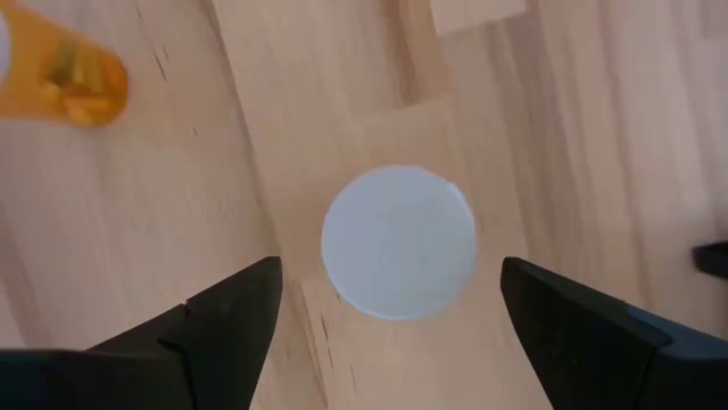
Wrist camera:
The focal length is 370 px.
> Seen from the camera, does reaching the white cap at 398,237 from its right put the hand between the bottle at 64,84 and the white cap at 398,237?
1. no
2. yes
1
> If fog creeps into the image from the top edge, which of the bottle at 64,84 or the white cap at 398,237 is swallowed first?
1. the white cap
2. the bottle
2
